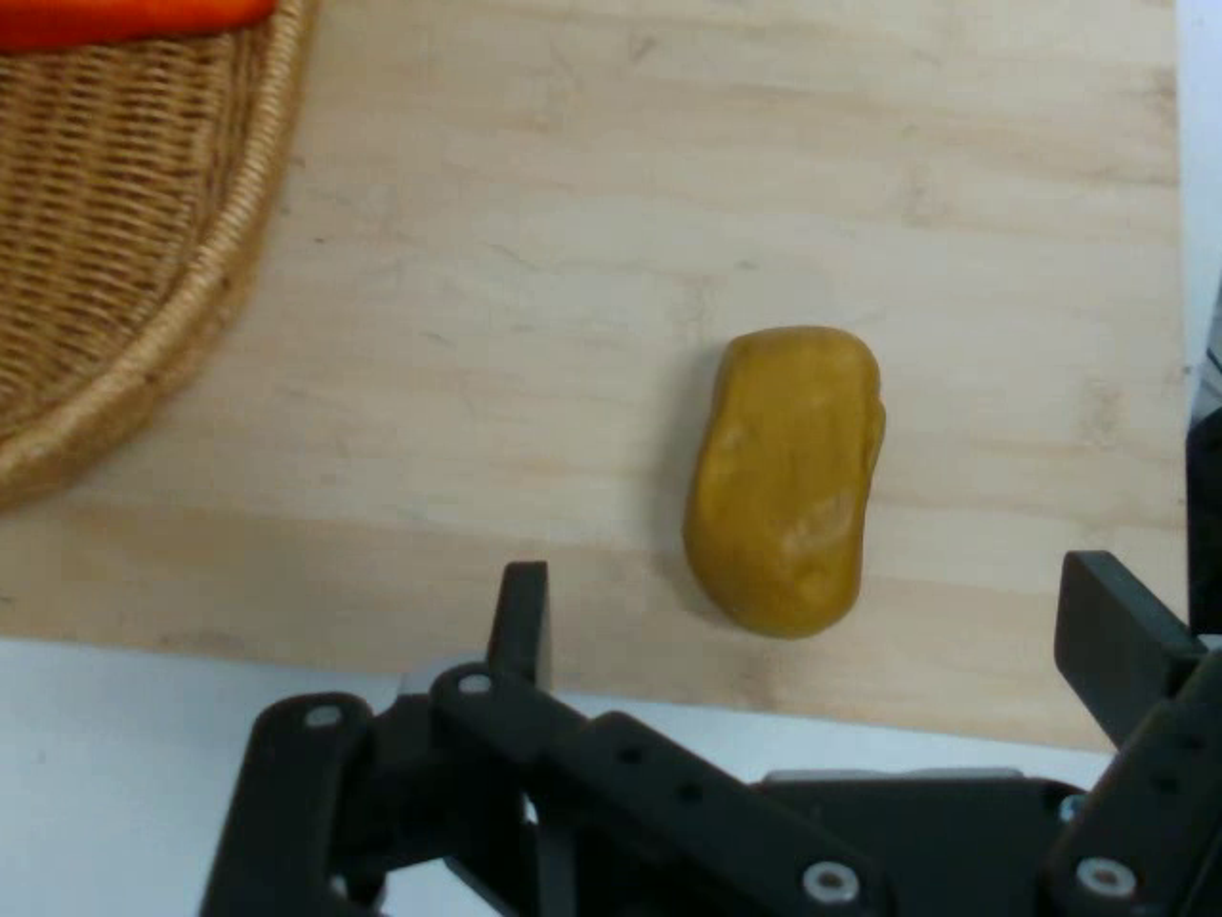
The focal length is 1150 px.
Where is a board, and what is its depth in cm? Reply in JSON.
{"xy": [573, 289], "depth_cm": 39.1}
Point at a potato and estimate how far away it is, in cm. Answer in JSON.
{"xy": [787, 478], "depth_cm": 32.8}
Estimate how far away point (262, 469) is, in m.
0.372
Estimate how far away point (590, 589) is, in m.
0.365
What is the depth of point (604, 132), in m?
0.408
